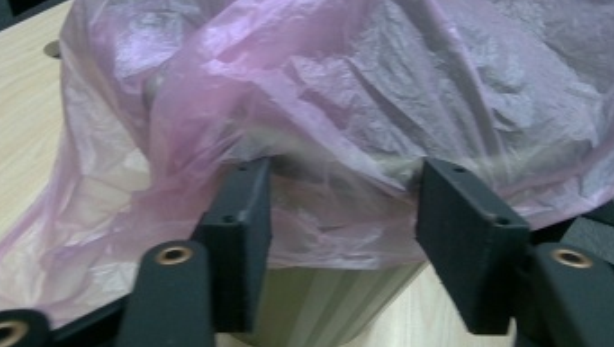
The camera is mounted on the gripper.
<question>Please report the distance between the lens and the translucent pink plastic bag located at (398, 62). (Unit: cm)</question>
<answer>9.9 centimeters</answer>
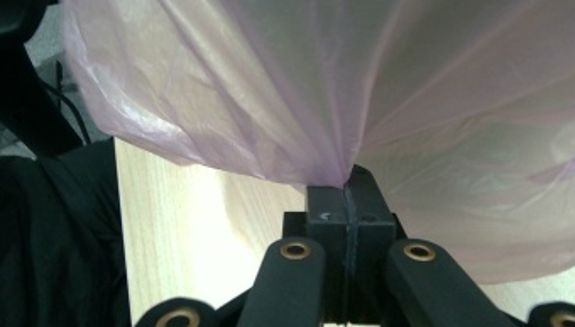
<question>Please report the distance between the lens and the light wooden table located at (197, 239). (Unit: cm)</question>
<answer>21.7 centimeters</answer>
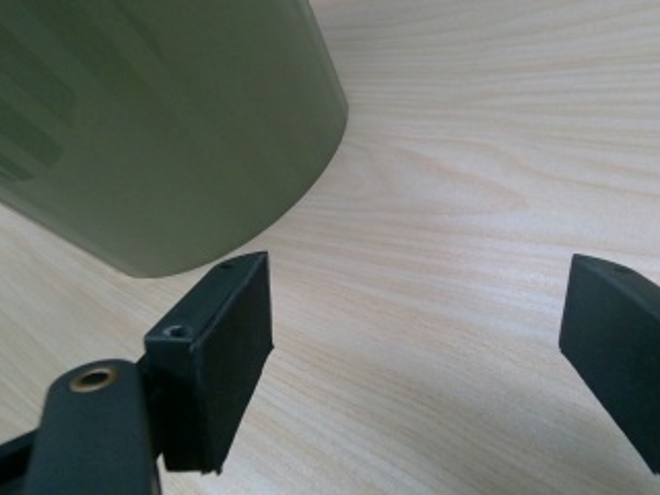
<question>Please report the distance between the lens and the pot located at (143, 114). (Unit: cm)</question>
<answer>15.5 centimeters</answer>
